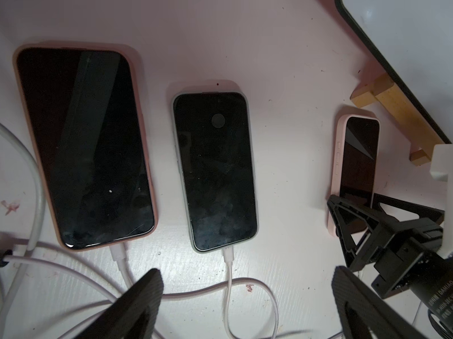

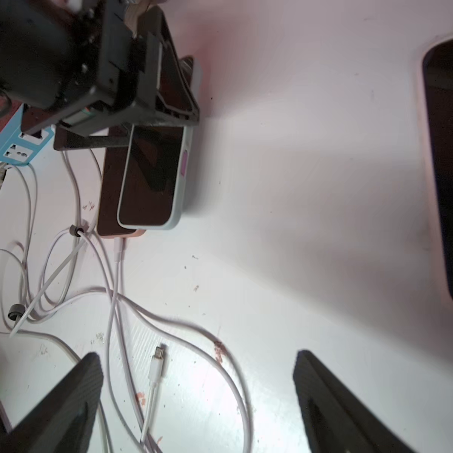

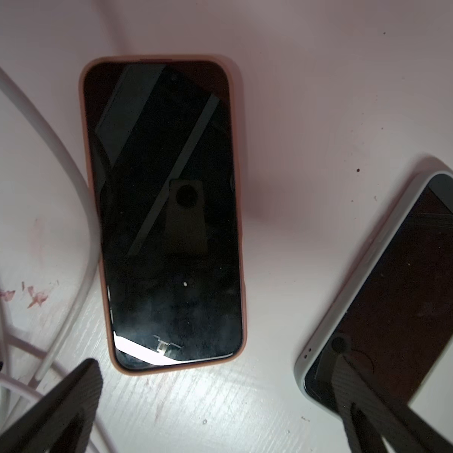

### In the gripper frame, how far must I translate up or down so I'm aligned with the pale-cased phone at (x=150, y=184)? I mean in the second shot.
Offset is 1.5 centimetres up.

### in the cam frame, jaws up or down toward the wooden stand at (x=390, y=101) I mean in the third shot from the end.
Up, as the camera sees it.

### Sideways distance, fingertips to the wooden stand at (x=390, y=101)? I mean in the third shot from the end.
Just about 15.5 centimetres right.

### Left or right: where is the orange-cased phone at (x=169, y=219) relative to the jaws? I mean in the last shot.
From what I can see, left.

